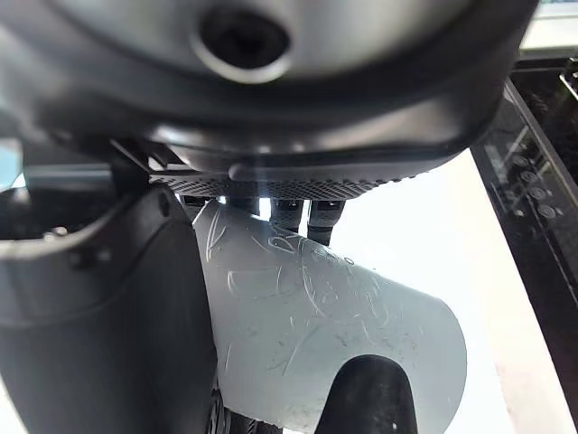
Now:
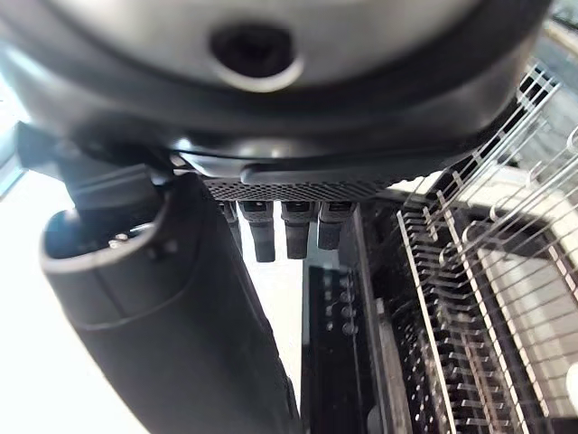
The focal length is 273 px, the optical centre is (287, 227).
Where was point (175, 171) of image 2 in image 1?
moved
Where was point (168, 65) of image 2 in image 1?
moved
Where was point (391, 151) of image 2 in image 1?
on the gripper
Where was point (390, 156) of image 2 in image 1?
on the gripper
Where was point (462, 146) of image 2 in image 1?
on the gripper
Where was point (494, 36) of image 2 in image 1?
on the gripper
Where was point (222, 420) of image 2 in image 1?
out of view
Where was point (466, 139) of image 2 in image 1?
on the gripper
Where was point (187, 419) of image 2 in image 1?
out of view
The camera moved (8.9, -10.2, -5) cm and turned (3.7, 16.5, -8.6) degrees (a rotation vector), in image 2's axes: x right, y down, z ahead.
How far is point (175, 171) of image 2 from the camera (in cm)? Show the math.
Match in image 1: it moved, so can't triangulate
Depth by eye: about 6.2 cm
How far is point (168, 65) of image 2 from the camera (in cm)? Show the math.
Match in image 1: it moved, so can't triangulate
Depth by eye: about 4.5 cm
